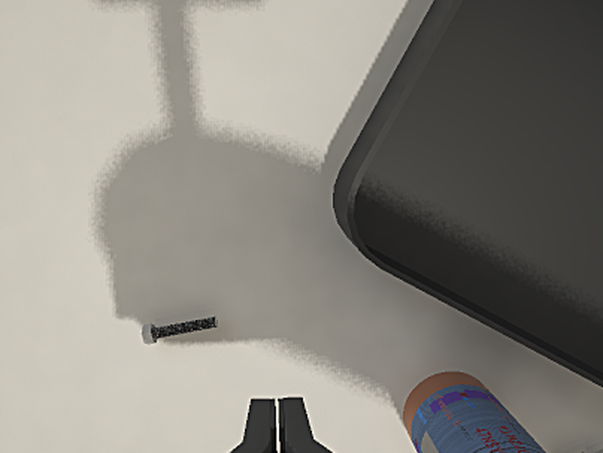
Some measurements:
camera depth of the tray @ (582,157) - 0.239 m
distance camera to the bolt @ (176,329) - 0.234 m
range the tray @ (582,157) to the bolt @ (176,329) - 0.215 m
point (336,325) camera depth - 0.247 m
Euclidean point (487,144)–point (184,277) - 0.160 m
